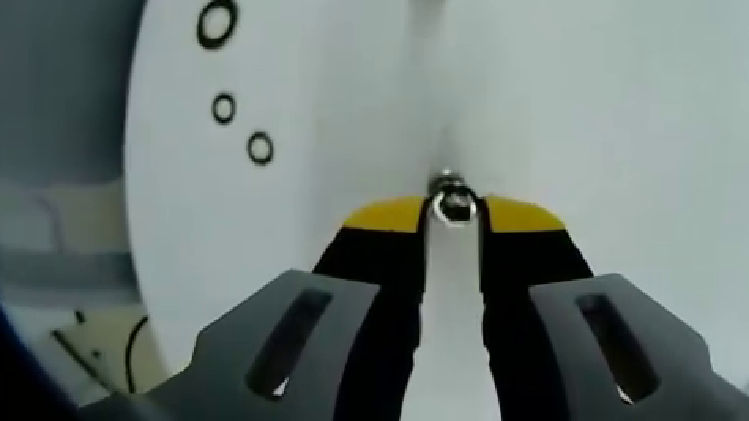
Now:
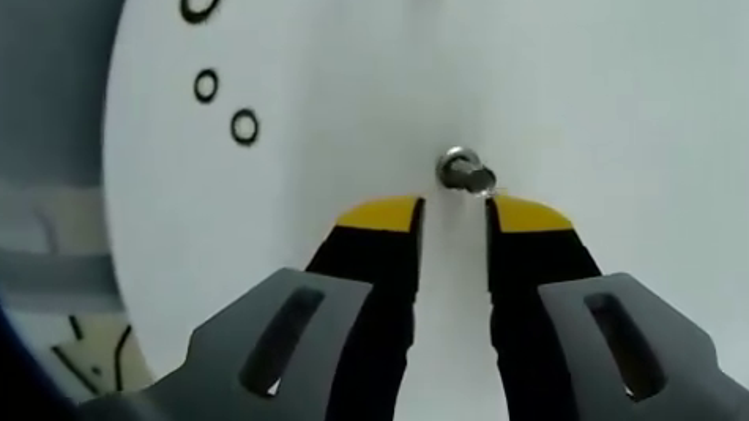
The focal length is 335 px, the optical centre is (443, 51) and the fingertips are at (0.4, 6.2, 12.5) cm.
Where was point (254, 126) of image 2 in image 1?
[268, 147]
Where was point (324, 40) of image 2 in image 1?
[331, 71]
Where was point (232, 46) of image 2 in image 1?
[247, 72]
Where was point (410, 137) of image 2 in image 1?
[410, 157]
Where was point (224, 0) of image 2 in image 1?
[238, 28]
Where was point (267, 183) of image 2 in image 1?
[279, 198]
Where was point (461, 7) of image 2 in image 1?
[459, 44]
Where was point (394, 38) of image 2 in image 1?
[397, 72]
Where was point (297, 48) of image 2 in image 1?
[307, 78]
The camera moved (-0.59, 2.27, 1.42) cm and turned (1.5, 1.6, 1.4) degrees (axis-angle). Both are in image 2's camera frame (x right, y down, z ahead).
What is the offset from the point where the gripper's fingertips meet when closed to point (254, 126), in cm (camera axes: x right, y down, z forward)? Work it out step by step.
Match in image 1: (268, 147)
Lens distortion: too large to triangulate
Depth by eye ≈ 14.3 cm
Right of the camera ≈ -9.3 cm
Down from the camera ≈ 3.7 cm
From the fingertips = (right, down, depth) - fingertips = (-9.3, 3.7, 14.3) - (0.4, 6.2, 12.5) = (-9.7, -2.5, 1.8) cm
Between the fingers? no
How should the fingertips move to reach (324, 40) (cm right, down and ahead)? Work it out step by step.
Match in image 1: (331, 71)
Lens distortion: small
Corrected for the turn = (331, 71) rotated by (-1.5, -1.6, -1.4) degrees = (321, 83)
Shift in y = 83 - 40 = 43 px
Pixels from centre = 83 - 51 = 32 px
Depth = (focal length × move down - pixels from centre × move ahead) / shift = (335 × 2.27 - 32 × 1.42) / 43 = (760.45 - 45.44) / 43 = 715.01 / 43 = 16.6 cm
Right of the camera ≈ -6.2 cm
Down from the camera ≈ -0.6 cm
From the fingertips = (right, down, depth) - fingertips = (-6.2, -0.6, 16.6) - (0.4, 6.2, 12.5) = (-6.6, -6.8, 4.1) cm
Between the fingers? no
